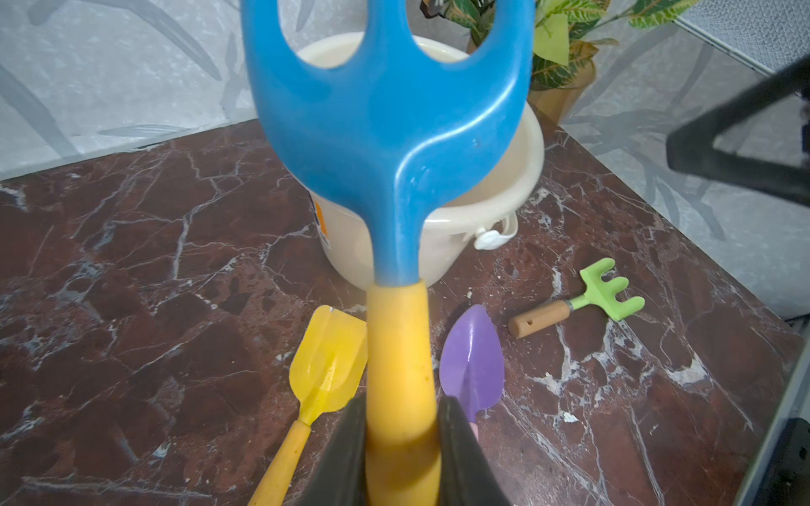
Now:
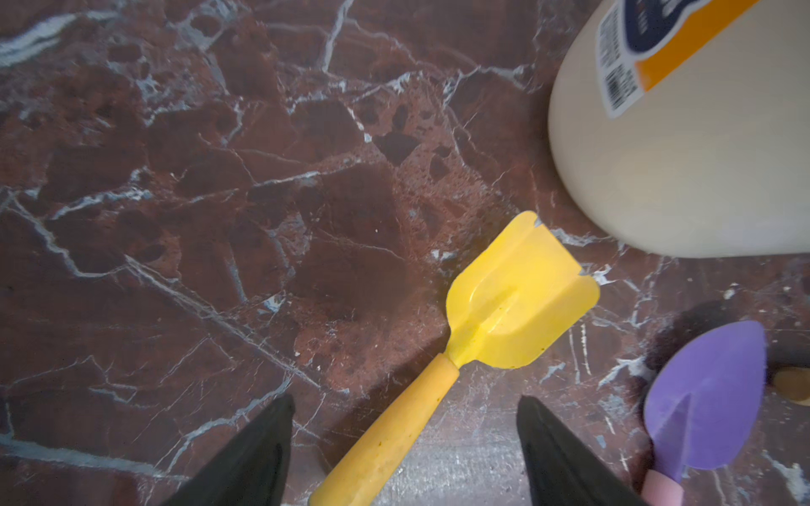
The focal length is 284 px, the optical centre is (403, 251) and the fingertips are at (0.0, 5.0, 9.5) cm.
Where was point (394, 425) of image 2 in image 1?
[264, 485]
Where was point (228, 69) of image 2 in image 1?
[100, 306]
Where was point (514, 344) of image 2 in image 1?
[345, 389]
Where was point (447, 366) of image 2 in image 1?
[299, 426]
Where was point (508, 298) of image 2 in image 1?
[333, 361]
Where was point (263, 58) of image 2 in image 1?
[128, 289]
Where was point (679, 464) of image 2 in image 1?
[472, 410]
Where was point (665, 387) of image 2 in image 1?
[448, 367]
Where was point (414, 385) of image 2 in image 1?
[278, 452]
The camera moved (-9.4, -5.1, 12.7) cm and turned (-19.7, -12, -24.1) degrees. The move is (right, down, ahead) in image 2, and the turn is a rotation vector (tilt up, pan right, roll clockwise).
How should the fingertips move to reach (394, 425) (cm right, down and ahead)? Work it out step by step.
In image 1: (264, 485)
Lens distortion: small
With the camera's turn undone = (264, 485) rotated by (19.7, 12, 24.1) degrees = (300, 298)
Parallax in y = 298 - 425 = -127 px
Pixels from centre = 298 - 251 = 47 px
Depth = (focal length * move down - pixels from centre * move ahead) / parallax = (284 * (-5.1) - 47 * 12.7) / (-127) = (-1448.4 - 596.9) / (-127) = -2045.3 / (-127) = 16.1 cm
Right of the camera ≈ -0.5 cm
Down from the camera ≈ 9.3 cm
From the fingertips = (right, down, depth) - fingertips = (-0.5, 9.3, 16.1) - (0.0, 5.0, 9.5) = (-0.5, 4.3, 6.6) cm
Between the fingers? no
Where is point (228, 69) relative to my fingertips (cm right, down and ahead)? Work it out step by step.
In image 1: (100, 306)
Lens distortion: small, but non-square pixels can throw off triangulation
Depth by eye ≈ 19.3 cm
Right of the camera ≈ -11.9 cm
Down from the camera ≈ -11.6 cm
From the fingertips = (right, down, depth) - fingertips = (-11.9, -11.6, 19.3) - (0.0, 5.0, 9.5) = (-11.9, -16.6, 9.8) cm
Between the fingers? no
